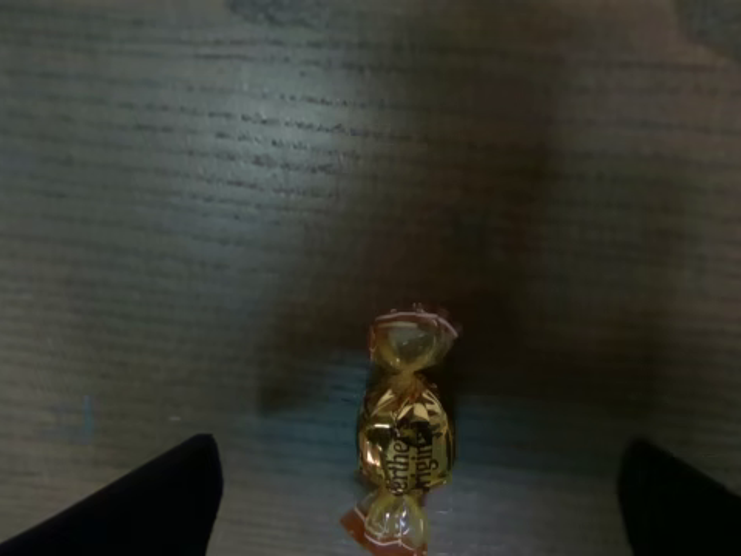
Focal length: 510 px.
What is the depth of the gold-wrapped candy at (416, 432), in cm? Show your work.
Actual size: about 2.0 cm
Opposite edges: (358, 424), (453, 438)
Size in pixels = sqrt((453 - 358)^2 + (438 - 424)^2) = 96 px
Depth = focal length * actual size / size in pixels = 510 * 2.0 / 96 = 10.6 cm
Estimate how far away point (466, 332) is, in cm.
10.9
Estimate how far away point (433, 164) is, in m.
0.10
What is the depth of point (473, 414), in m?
0.11
